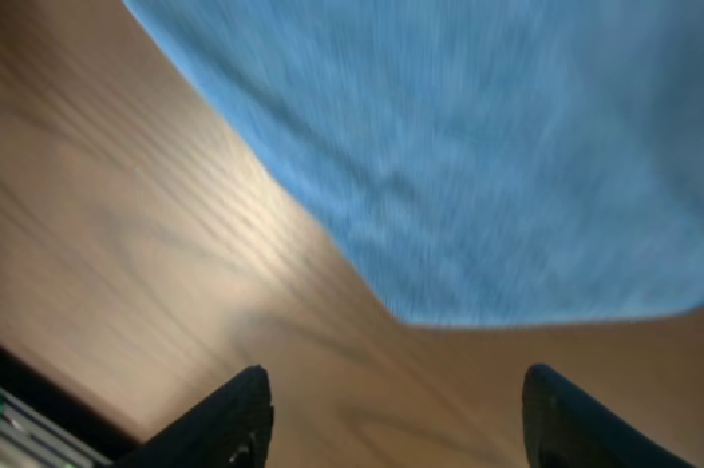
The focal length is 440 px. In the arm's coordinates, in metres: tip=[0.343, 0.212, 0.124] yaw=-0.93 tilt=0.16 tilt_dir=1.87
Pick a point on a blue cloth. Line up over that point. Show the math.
Blue cloth: pixel (548, 154)
Where the gripper would land: (433, 211)
Gap right in the picture ~ 0.051 m
Gap up in the picture ~ 0.032 m
Picture right, in the arm's axes = (cos(yaw), sin(yaw)) = (cos(-0.93), sin(-0.93)) = (0.598, -0.802)
Picture up, in the arm's axes = (-sin(yaw), cos(yaw)) = (0.802, 0.598)
Move = gap right * picture right + gap up * picture up = 0.051 * (0.598, -0.802) + 0.032 * (0.802, 0.598) = (0.056, -0.022) m
Target = tip + move = (0.343, 0.212) + (0.056, -0.022) = (0.399, 0.190) m
Length of the move = sqrt(0.056**2 + (-0.022)**2) = 0.060 m
Already lined up (within 0.02 m)? 0.060 >= 0.02, so no
